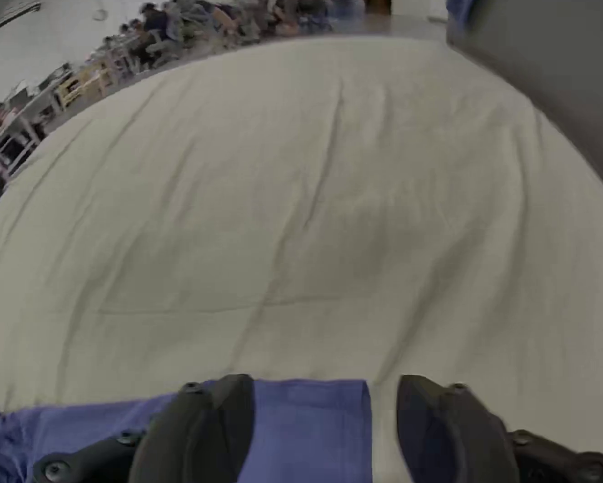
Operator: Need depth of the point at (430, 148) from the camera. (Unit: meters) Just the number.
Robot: 0.279
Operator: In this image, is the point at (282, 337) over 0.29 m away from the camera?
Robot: nope
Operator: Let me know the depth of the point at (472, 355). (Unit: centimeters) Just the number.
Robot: 14.4
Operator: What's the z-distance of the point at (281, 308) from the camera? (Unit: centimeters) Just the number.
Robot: 18.9
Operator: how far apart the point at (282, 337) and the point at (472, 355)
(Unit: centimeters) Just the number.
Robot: 14.0
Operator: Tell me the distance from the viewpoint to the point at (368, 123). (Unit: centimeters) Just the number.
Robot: 32.3
